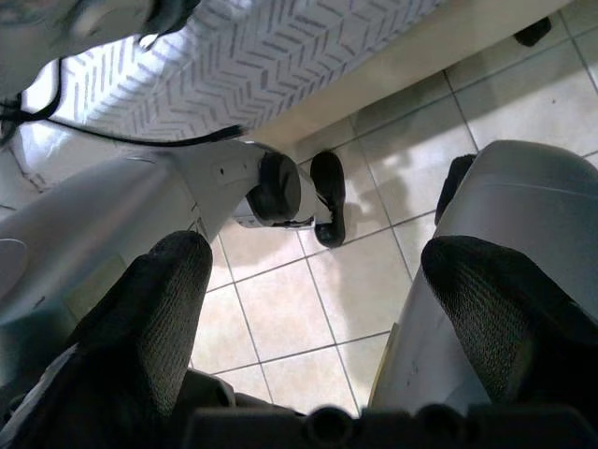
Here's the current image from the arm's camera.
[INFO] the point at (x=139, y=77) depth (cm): 33.5
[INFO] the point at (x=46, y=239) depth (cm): 17.1
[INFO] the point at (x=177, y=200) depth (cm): 24.2
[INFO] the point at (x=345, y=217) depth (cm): 72.0
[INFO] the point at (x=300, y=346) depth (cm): 76.1
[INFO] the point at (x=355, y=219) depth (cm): 71.0
